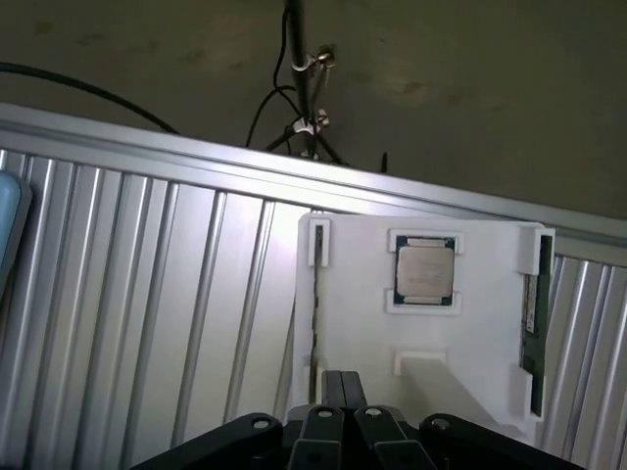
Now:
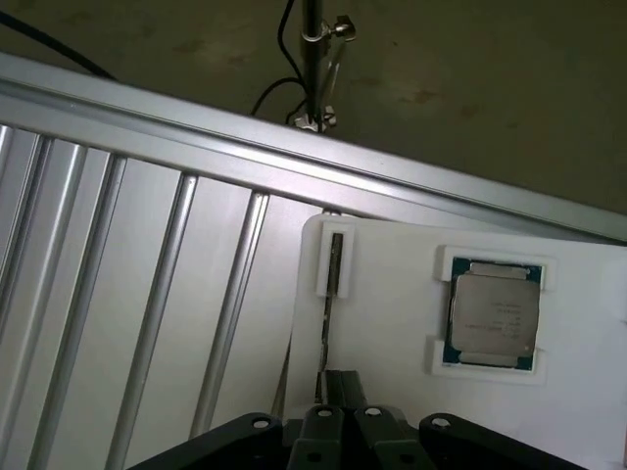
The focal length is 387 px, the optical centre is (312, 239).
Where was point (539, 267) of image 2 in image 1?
[453, 239]
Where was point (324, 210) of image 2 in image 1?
[312, 209]
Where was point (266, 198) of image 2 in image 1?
[273, 204]
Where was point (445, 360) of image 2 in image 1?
[395, 302]
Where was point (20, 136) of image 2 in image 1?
[108, 174]
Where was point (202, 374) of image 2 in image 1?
[238, 323]
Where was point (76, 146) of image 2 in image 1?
[145, 178]
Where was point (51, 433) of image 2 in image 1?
[144, 366]
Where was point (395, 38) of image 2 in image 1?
[382, 34]
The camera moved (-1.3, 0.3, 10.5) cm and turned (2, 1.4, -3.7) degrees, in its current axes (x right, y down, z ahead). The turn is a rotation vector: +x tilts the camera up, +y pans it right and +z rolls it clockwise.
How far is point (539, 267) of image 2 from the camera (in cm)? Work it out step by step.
In image 1: (453, 239)
Lens distortion: small
Corrected for the turn = (453, 239) rotated by (-2, -1.4, 3.7) degrees = (442, 261)
Disparity in x = 442 − 539 = -97 px
Pixels from centre = 442 − 312 = 130 px
Depth = (focal length × move right − pixels from centre × move ahead) / disparity = (387 × (-1.3) − 130 × 10.5) / (-97) = (-503.1 − 1365) / (-97) = -1868.1 / (-97) = 19.3 cm
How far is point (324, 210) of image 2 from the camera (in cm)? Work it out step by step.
In image 1: (312, 209)
Lens distortion: small
Corrected for the turn = (312, 209) rotated by (-2, -1.4, 3.7) degrees = (304, 222)
Disparity in x = 304 − 324 = -20 px
Pixels from centre = 304 − 312 = -8 px
Depth = (focal length × move right − pixels from centre × move ahead) / disparity = (387 × (-1.3) − (-8) × 10.5) / (-20) = (-503.1 − (-84)) / (-20) = -419.1 / (-20) = 21.0 cm
